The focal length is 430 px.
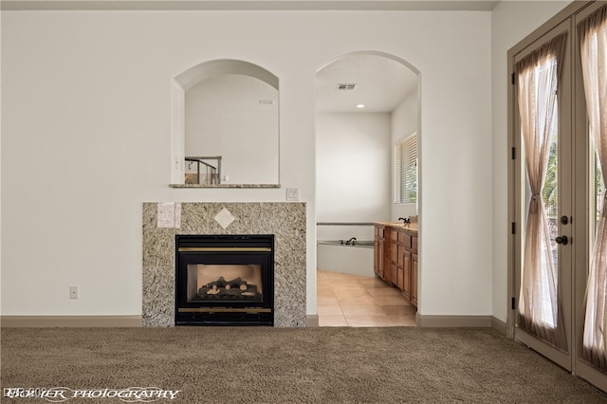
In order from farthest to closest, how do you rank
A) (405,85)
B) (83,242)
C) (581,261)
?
1. (405,85)
2. (83,242)
3. (581,261)

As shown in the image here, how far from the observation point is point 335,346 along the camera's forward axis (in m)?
3.29

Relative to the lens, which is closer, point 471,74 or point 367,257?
point 471,74

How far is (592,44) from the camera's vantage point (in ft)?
8.31

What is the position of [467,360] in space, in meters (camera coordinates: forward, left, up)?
(2.99, -1.15, -1.12)

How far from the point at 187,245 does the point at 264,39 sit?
1993mm

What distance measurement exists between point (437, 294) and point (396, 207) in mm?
3967

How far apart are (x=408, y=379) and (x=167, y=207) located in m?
2.46

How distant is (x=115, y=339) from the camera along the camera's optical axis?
11.3 feet

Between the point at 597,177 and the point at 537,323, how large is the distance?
3.90 ft

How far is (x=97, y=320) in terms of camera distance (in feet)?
12.5

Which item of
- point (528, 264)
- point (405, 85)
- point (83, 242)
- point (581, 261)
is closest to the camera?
point (581, 261)

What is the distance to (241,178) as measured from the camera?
313 inches

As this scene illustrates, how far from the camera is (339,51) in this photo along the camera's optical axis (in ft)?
12.7

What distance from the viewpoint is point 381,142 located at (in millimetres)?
8172

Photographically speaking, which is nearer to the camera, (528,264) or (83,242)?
(528,264)

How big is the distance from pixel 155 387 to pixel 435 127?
3.04 meters

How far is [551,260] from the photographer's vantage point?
116 inches

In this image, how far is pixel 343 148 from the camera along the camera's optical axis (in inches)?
322

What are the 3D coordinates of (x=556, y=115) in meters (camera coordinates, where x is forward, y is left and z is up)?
(2.88, -1.71, 0.59)

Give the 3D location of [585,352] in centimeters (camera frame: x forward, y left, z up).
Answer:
(261, -173, -92)

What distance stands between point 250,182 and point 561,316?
5.82m

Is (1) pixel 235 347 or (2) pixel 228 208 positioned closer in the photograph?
(1) pixel 235 347
